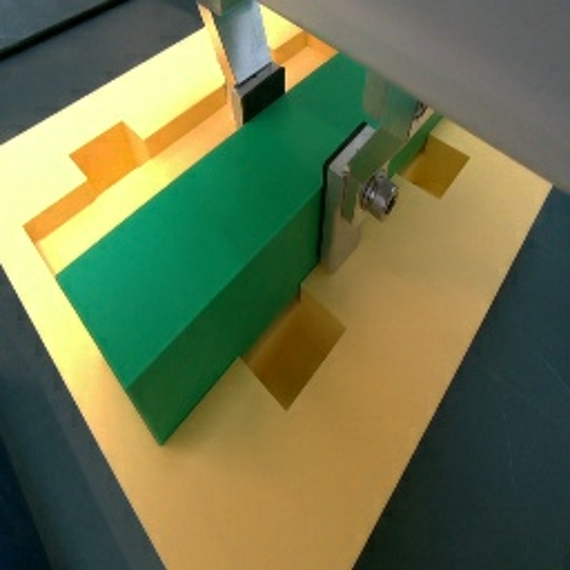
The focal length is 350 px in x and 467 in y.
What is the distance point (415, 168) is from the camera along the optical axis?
0.633ft

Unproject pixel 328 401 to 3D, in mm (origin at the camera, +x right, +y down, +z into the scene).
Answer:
(16, 28, 112)

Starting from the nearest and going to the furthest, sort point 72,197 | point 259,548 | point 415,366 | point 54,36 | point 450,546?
point 259,548
point 415,366
point 450,546
point 72,197
point 54,36

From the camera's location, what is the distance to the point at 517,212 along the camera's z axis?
0.495 feet

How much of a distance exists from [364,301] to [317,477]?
2.05 inches

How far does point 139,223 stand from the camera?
0.105 meters

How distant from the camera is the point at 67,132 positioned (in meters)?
0.193

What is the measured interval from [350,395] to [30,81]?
39.0cm

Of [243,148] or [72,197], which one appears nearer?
[243,148]

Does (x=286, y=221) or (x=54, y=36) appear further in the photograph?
(x=54, y=36)

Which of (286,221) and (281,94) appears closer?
(286,221)

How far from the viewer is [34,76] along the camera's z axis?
34.0 cm

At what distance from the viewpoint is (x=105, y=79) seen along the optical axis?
333mm

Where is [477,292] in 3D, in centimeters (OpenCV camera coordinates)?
(7.6, 0.2, 13.1)

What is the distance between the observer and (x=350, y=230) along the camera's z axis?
13.0cm

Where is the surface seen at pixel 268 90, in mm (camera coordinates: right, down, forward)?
(-4, -55, 131)

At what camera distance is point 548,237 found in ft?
0.702

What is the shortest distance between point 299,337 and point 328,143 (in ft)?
0.205

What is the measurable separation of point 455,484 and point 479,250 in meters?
0.076

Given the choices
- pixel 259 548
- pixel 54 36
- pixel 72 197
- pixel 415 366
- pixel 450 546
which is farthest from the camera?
pixel 54 36

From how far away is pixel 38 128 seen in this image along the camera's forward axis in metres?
0.197

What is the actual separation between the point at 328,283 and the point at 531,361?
0.120m
